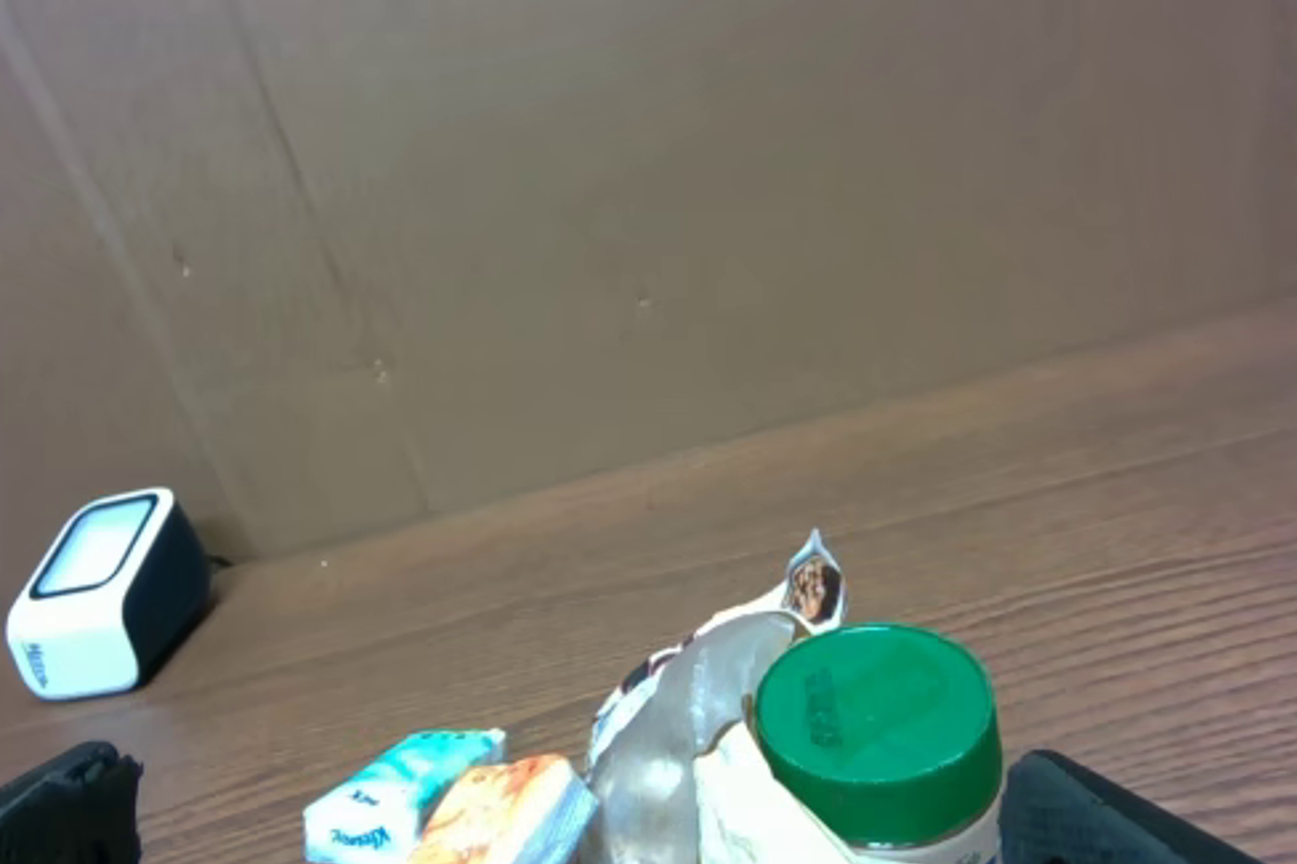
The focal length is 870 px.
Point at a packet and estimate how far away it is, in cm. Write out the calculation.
Location: (365, 820)
Endpoints: (314, 863), (501, 731)
Apparent size = √((501 − 314)² + (863 − 731)²) = 229 px
Physical size ≈ 8.7 cm
Distance = focal length × physical size ÷ apparent size = 870 × 8.7 ÷ 229 = 33.1 cm
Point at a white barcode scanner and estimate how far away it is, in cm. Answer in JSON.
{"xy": [110, 607], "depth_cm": 51.8}
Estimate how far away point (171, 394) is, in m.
0.62
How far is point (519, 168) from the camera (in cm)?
54.9
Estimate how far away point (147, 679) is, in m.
0.54
